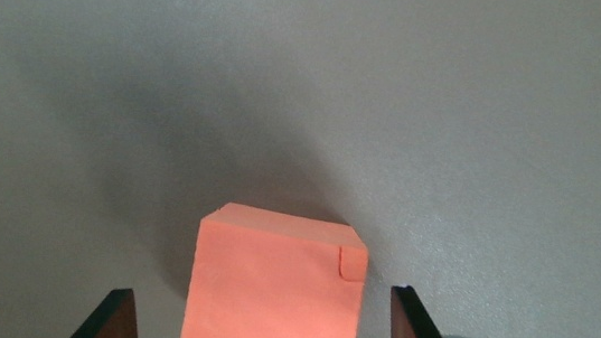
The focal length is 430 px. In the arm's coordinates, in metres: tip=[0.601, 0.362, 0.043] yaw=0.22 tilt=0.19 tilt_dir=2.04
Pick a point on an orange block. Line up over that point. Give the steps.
Orange block: at (269, 334)
Spot straight below the gripper: (263, 292)
Gap right in the image ~ 0.003 m
Gap up in the image ~ -0.012 m
Image right, in the arm's axes = (cos(yaw), sin(yaw)) = (cos(0.22), sin(0.22)) = (0.976, 0.218)
Image up, in the arm's axes = (-sin(yaw), cos(yaw)) = (-0.218, 0.976)
Move = gap right * image right + gap up * image up = 0.003 * (0.976, 0.218) + (-0.012) * (-0.218, 0.976) = (0.006, -0.011) m
Target = tip + move = (0.601, 0.362) + (0.006, -0.011) = (0.607, 0.351) m
Length of the move = sqrt(0.006**2 + (-0.011)**2) = 0.013 m
Already lined up (within 0.02 m)? 0.013 < 0.02, so yes
